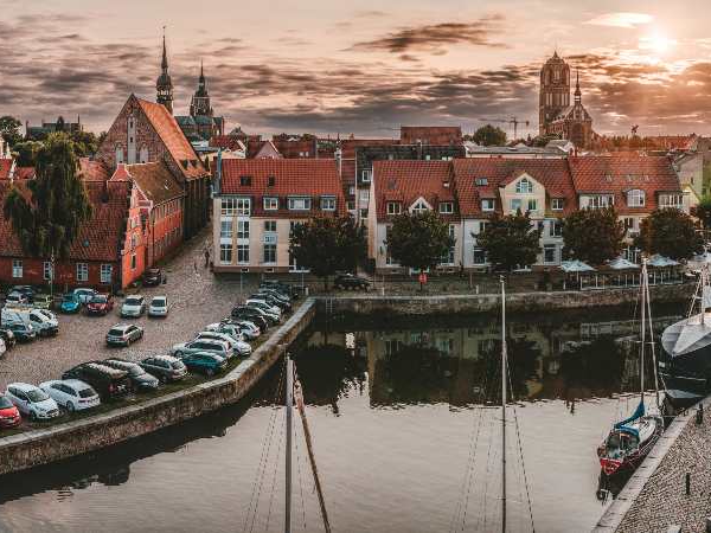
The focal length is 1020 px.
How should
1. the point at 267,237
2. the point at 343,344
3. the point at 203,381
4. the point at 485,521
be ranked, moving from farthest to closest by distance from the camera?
the point at 267,237, the point at 343,344, the point at 203,381, the point at 485,521

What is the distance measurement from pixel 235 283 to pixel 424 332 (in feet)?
38.3

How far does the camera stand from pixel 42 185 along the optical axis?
174 ft

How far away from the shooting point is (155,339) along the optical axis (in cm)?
4181

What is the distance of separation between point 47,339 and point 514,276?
99.1 feet

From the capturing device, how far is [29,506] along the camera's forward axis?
2602cm

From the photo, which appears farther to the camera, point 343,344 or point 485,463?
point 343,344

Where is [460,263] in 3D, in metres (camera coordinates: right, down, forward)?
(6.42, -0.18, 62.99)

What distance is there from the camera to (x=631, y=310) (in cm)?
5834

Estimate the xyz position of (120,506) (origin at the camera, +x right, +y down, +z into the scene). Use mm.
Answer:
(-6051, 6170, 26204)

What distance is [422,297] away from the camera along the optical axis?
55198 millimetres

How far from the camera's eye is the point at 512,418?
35455mm

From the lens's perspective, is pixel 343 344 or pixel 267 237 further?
pixel 267 237

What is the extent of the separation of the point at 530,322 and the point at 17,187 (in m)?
28.5

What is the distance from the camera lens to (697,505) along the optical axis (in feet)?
78.3

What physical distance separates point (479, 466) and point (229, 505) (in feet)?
25.0

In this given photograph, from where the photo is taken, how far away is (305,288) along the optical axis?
5548 centimetres

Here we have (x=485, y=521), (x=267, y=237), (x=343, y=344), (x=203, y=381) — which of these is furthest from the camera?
(x=267, y=237)

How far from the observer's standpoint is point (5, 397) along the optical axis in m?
29.6

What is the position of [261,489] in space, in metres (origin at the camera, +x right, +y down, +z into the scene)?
(-2.57, 6.09, 27.90)

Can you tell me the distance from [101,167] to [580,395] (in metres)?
46.9

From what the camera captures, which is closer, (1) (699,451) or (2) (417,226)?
(1) (699,451)

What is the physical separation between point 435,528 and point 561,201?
43.8 m
